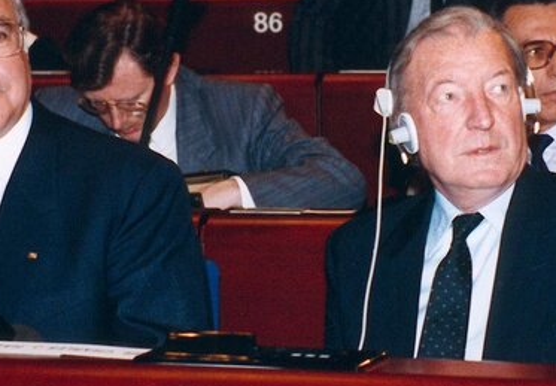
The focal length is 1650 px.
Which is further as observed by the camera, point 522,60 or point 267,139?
point 267,139

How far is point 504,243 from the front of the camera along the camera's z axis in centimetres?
241

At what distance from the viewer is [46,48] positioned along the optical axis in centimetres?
500

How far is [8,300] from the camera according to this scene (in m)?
2.44

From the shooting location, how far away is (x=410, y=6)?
510 cm

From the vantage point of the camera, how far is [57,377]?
143 cm

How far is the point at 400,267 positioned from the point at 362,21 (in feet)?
8.86

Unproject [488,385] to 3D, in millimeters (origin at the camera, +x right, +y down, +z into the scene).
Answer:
(169, 155, 1325)

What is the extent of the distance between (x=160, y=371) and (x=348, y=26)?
383 cm

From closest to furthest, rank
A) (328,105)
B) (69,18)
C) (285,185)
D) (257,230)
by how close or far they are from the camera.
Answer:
1. (257,230)
2. (285,185)
3. (328,105)
4. (69,18)

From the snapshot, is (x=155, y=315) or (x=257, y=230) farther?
(x=257, y=230)

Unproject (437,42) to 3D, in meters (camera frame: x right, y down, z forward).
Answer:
(0.25, -0.24, 2.63)

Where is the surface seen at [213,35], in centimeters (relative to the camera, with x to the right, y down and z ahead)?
(-23, -57, 590)

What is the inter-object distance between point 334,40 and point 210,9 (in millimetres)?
825

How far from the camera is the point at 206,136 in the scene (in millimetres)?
3975

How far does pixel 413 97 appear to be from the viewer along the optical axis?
8.68 ft

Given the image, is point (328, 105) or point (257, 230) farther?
point (328, 105)

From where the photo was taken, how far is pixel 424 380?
134cm

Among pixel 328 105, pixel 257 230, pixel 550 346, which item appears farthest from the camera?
pixel 328 105

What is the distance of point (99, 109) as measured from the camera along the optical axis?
3819 millimetres

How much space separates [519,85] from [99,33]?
1.41 metres

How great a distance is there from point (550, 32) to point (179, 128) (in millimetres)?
964

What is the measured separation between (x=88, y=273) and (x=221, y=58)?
3538 mm
